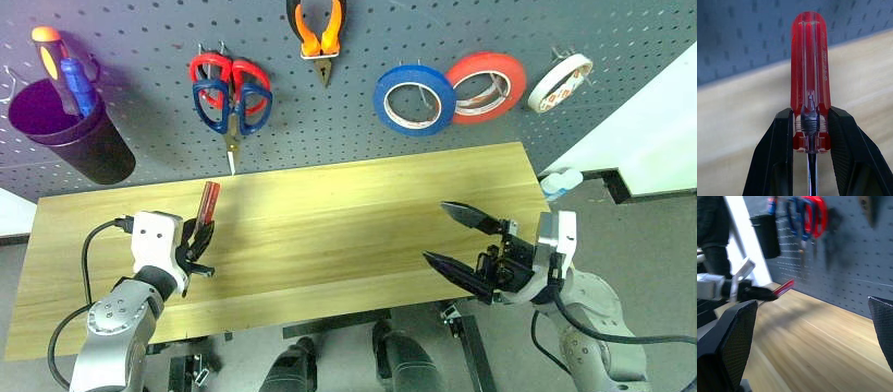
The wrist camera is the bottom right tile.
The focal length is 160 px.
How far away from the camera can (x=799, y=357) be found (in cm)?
34.5

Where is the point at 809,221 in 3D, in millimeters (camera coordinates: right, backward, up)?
(32, -355, 161)

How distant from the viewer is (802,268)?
561mm

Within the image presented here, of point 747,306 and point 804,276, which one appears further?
point 804,276

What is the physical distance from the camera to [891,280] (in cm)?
31.7

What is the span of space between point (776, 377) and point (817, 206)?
0.361 metres

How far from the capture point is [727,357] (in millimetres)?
62

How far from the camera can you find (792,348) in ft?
1.230

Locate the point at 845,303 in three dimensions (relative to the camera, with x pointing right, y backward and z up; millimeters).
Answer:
(149, -475, -29)

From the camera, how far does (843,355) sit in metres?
0.314

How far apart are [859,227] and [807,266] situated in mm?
242

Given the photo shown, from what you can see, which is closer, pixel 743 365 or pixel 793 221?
pixel 743 365

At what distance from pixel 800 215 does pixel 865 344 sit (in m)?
0.312

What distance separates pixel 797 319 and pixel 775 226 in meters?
0.272

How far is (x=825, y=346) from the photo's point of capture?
35.0cm

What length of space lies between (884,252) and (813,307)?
25.4 cm

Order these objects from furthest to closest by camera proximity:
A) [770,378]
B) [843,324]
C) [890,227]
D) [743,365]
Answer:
[843,324]
[770,378]
[890,227]
[743,365]

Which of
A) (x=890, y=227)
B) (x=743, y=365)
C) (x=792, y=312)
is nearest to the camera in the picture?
(x=743, y=365)

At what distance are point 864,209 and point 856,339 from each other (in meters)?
0.254

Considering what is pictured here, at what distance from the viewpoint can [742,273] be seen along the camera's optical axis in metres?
0.415

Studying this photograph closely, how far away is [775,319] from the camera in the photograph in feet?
1.666

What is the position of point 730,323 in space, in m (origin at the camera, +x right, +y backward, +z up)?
(-0.028, -0.069, -0.013)

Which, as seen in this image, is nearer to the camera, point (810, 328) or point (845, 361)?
point (845, 361)
